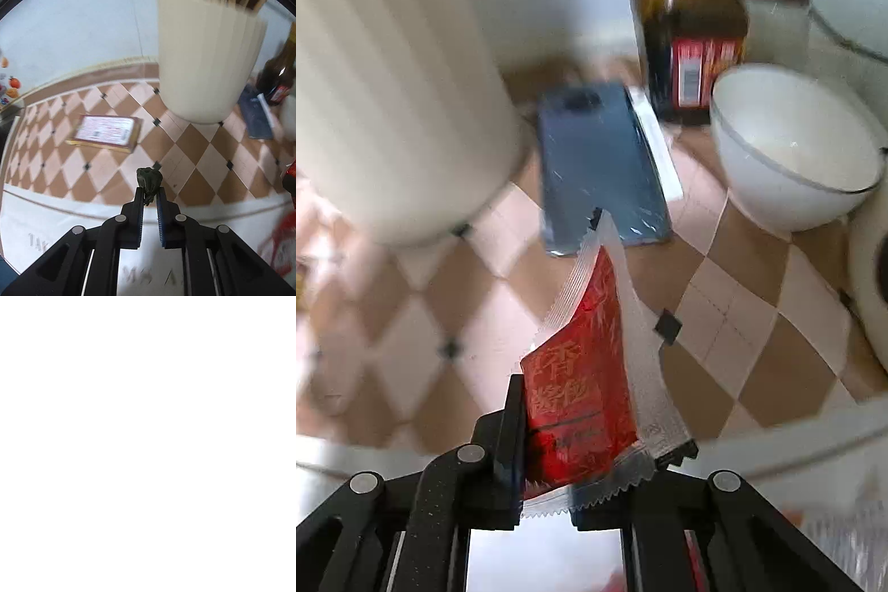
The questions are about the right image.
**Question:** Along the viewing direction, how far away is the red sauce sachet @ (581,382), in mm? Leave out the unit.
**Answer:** 81

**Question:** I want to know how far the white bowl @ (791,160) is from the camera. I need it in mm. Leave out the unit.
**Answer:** 242

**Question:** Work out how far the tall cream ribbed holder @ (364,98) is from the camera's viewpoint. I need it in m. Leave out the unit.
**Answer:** 0.13

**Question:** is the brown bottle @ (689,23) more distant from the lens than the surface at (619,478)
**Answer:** yes

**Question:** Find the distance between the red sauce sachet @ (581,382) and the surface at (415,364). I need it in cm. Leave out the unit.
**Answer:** 15

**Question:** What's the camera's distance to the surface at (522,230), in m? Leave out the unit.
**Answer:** 0.22

